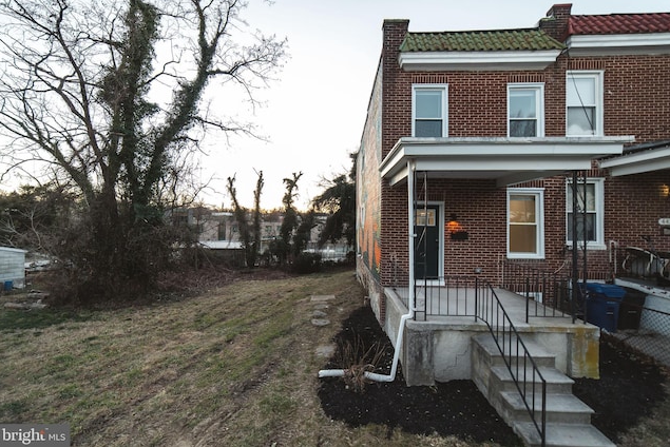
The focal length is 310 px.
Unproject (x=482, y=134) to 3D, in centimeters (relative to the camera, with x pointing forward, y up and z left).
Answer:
(773, 221, -366)

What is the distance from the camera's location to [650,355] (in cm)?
562

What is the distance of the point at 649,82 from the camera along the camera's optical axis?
7741 mm

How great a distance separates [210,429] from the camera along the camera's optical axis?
383 cm

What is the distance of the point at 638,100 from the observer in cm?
774

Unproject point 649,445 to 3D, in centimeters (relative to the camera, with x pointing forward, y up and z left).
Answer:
(344, -244, -346)

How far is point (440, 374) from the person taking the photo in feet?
16.0

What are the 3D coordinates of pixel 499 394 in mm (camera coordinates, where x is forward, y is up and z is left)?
(3938, -2164, -2078)

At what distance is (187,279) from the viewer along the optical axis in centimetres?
1540

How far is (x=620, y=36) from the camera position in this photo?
299 inches

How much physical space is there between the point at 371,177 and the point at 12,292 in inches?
612

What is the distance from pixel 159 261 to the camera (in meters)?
12.0

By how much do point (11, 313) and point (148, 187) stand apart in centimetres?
565

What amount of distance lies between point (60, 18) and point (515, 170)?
14.8 metres

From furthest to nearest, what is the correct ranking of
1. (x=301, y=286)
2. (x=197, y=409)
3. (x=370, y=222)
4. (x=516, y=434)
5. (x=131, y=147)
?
(x=301, y=286) > (x=131, y=147) > (x=370, y=222) > (x=197, y=409) > (x=516, y=434)

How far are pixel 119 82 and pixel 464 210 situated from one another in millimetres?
12720

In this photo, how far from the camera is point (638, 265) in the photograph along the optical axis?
7.47 m

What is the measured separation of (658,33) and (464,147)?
7.25 meters

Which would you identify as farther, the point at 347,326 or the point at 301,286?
the point at 301,286

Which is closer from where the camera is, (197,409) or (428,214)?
(197,409)

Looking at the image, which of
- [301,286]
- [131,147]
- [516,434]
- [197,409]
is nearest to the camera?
[516,434]

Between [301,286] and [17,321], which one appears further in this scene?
[301,286]

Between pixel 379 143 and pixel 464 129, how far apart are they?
2.11 m
